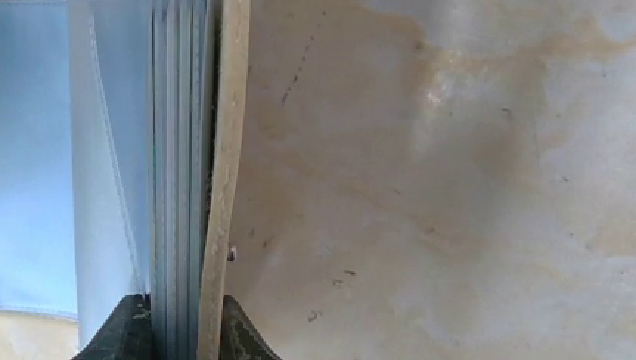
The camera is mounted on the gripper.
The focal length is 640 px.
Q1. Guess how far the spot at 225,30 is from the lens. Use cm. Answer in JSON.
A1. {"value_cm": 12.5}

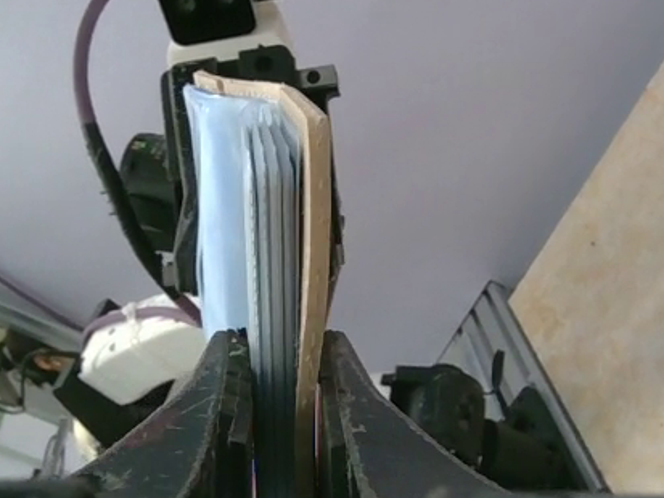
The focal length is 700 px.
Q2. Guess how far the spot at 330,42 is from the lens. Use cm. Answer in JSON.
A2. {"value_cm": 73.5}

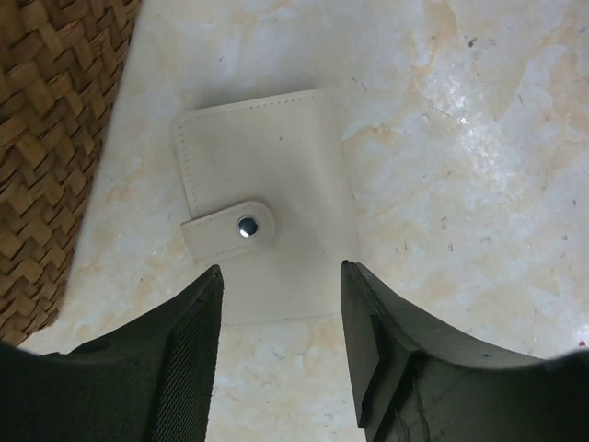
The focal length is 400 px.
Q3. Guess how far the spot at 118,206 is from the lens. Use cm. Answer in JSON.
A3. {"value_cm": 20.5}

